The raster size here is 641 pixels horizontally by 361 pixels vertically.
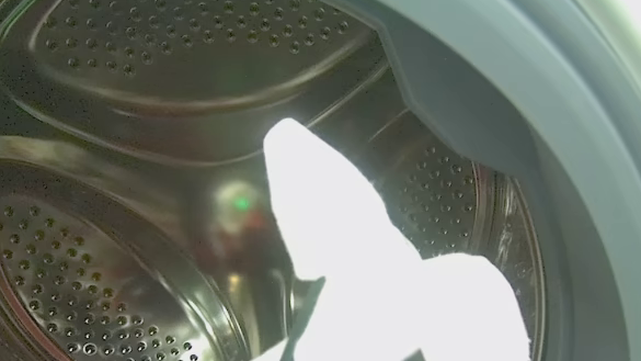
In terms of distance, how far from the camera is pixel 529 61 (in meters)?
0.132

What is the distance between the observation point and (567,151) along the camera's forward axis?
0.139 m

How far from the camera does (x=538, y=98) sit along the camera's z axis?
13.5cm

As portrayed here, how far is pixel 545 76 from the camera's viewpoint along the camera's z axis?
0.435ft

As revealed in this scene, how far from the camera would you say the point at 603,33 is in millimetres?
136
